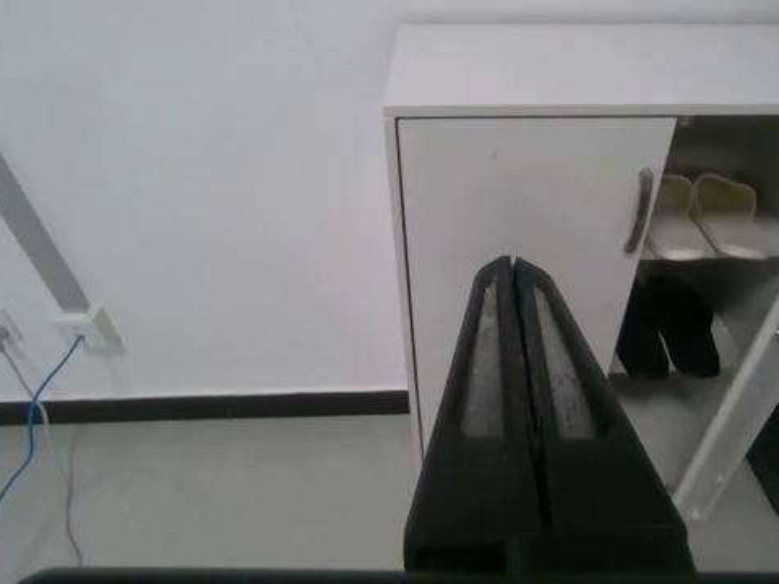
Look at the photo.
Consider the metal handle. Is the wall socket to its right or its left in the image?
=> left
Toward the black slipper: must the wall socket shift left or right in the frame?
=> right
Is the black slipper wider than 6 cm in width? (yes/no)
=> yes
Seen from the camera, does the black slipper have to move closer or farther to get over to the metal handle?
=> closer
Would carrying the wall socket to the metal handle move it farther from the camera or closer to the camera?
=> closer
